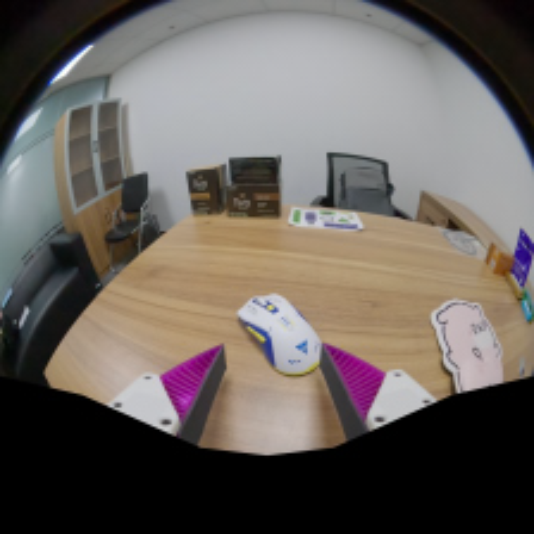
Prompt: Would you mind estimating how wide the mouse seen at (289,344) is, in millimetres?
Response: 56 mm

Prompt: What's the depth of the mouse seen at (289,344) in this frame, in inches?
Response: 8.2 in

